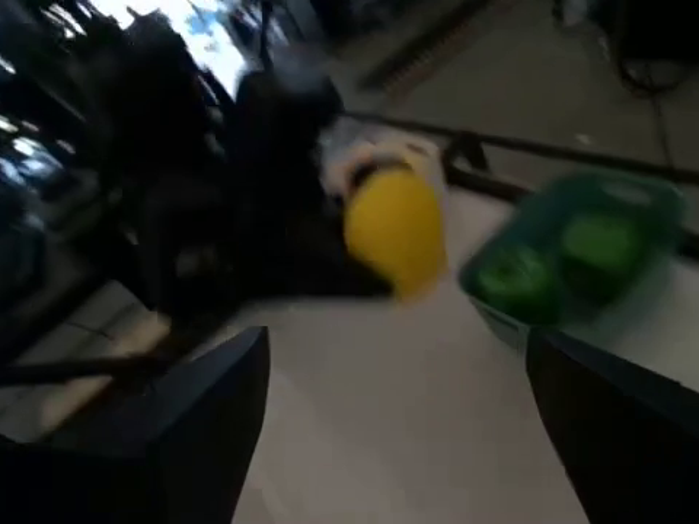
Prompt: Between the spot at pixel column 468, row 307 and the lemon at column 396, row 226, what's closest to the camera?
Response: the lemon at column 396, row 226

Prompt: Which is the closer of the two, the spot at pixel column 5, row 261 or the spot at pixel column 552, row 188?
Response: the spot at pixel column 552, row 188

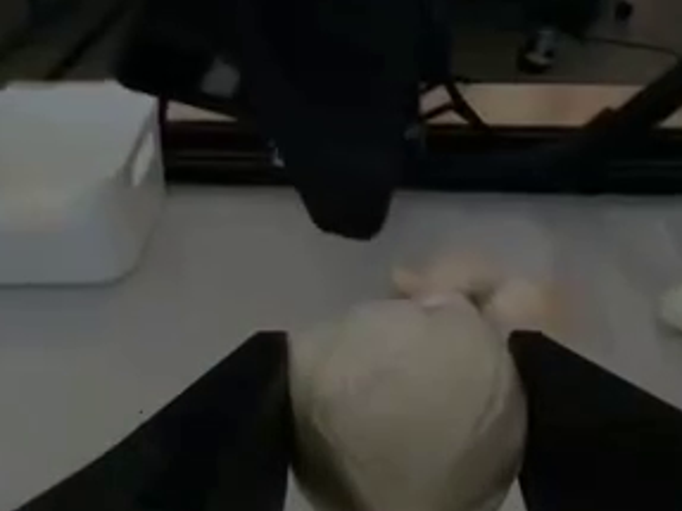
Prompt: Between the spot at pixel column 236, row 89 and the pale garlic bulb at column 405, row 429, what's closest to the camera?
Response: the pale garlic bulb at column 405, row 429

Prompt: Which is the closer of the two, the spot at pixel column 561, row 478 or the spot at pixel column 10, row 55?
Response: the spot at pixel column 561, row 478

